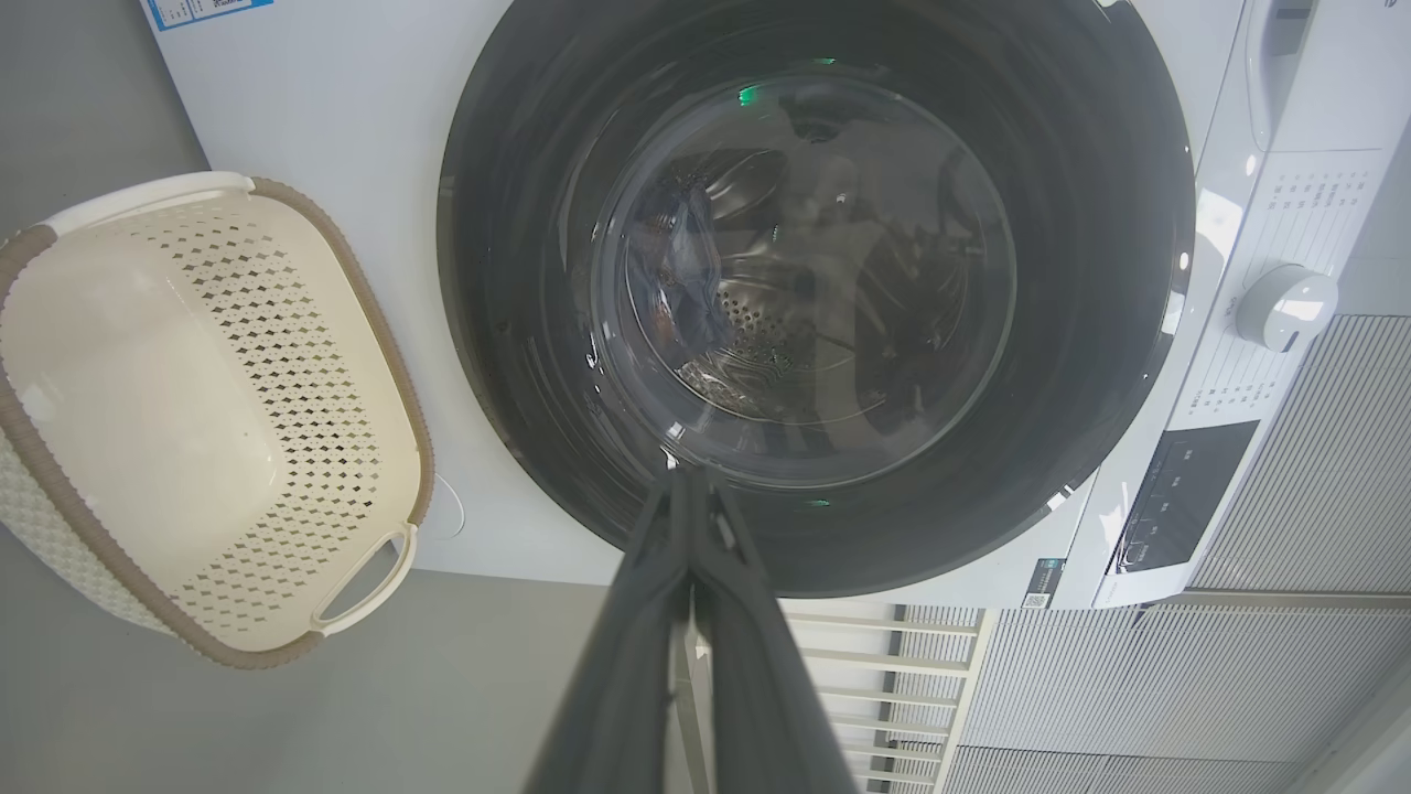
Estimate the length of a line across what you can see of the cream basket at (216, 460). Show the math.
Actual span ≈ 28.4 cm
Edges: (216, 172), (216, 660)
Span in the image = 660 − 172 = 488 px
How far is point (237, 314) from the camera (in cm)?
41.3
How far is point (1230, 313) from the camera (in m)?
0.317
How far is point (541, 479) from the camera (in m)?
0.423
